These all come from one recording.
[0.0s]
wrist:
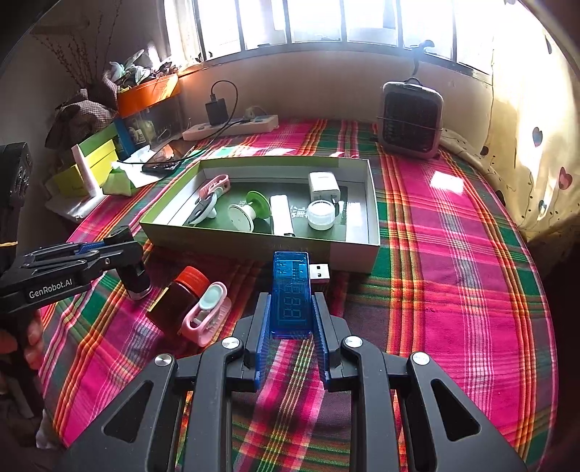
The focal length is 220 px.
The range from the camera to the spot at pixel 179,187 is 27.0 centimetres.
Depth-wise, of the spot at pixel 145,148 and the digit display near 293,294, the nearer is the digit display near 293,294.
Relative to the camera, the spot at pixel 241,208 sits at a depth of 20.2 centimetres.
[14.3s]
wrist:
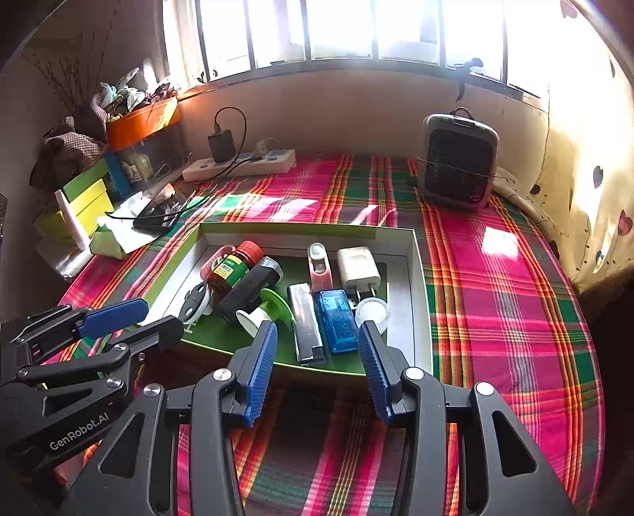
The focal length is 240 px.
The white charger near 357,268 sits 21.1 centimetres from the camera.
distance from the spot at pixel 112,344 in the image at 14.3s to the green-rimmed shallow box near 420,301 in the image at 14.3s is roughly 20.7 centimetres
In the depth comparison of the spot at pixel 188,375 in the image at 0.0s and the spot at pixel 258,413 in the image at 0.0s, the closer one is the spot at pixel 188,375 in the image at 0.0s.
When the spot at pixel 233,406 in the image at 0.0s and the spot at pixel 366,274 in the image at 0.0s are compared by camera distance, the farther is the spot at pixel 366,274 in the image at 0.0s.
